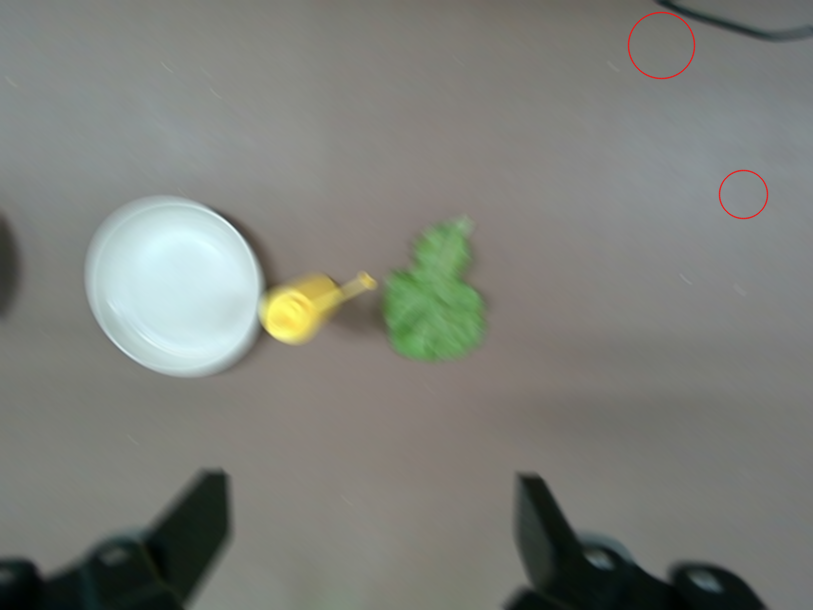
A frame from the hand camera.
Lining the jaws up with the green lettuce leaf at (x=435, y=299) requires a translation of 4.3 cm right and 2.3 cm up.
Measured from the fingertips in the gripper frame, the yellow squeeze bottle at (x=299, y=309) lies 8.1 cm left, 2.8 cm up and 26.4 cm forward.
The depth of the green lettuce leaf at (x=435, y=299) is 55.5 cm.
